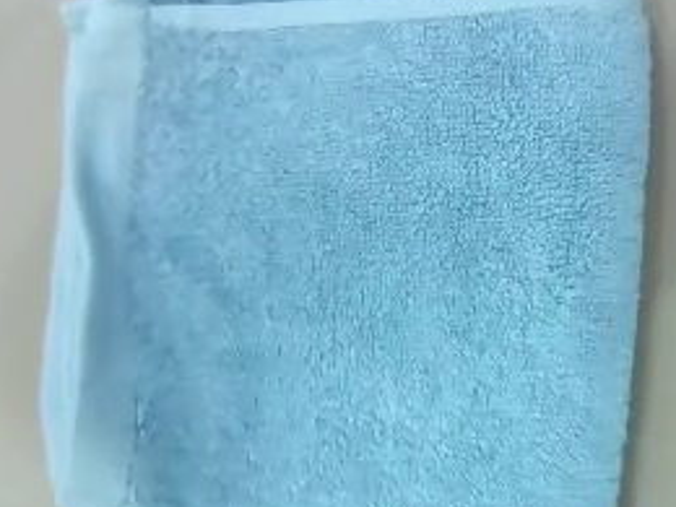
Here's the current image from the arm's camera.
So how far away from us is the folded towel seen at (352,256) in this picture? approximately 0.270 metres
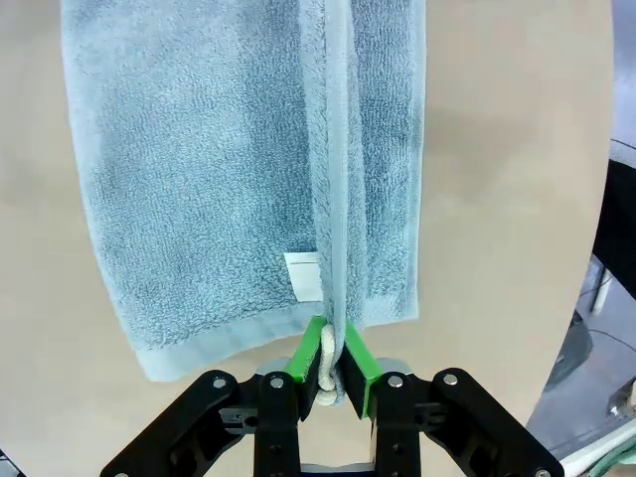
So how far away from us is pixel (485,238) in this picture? approximately 0.183 metres
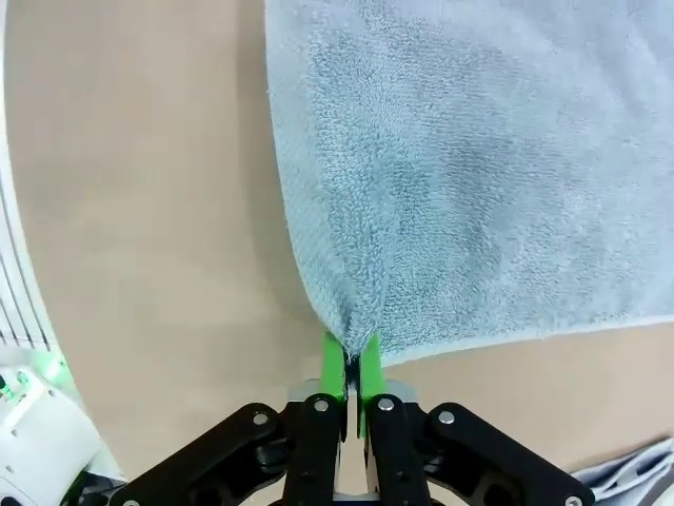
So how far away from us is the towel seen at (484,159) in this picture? approximately 0.137 metres
